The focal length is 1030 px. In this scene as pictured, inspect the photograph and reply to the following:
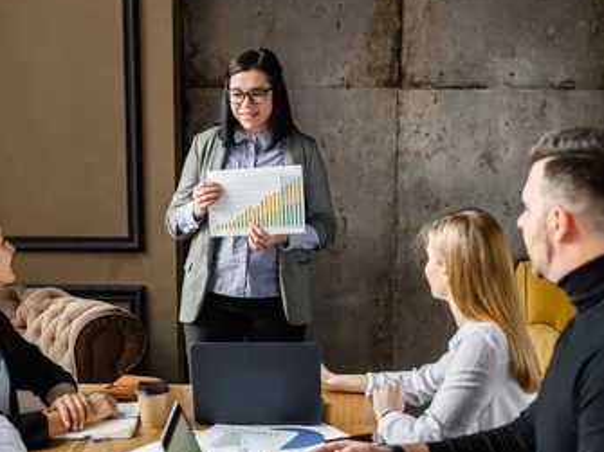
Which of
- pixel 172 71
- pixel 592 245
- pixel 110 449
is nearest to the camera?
pixel 592 245

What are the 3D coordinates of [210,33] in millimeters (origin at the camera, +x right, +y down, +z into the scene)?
(-421, -879, 4722)

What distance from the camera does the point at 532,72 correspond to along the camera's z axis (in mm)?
4779

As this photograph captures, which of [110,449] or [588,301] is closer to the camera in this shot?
[588,301]

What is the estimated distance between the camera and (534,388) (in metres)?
2.44

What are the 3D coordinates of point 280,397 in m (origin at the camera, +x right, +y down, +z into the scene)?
(-0.05, 0.40, 2.37)

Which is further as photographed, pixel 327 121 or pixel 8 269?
pixel 327 121

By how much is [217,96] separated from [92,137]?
632 millimetres

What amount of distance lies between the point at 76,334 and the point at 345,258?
59.3 inches

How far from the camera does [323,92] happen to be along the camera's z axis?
478 centimetres

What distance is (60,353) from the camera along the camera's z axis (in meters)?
3.87

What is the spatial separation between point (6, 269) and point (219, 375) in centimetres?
64

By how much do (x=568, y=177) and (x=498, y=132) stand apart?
3065 mm

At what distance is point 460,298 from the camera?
2510mm

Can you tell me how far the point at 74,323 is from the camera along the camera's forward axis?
3891mm

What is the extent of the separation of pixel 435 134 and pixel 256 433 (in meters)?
2.75

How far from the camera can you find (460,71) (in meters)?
4.77

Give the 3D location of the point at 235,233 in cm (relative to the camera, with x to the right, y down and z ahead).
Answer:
(-23, 3, 359)

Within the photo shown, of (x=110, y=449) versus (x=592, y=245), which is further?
(x=110, y=449)

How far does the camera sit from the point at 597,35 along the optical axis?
476 cm

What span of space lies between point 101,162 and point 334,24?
4.02 feet

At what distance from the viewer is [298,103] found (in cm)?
478

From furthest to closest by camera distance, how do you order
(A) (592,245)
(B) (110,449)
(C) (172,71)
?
(C) (172,71)
(B) (110,449)
(A) (592,245)
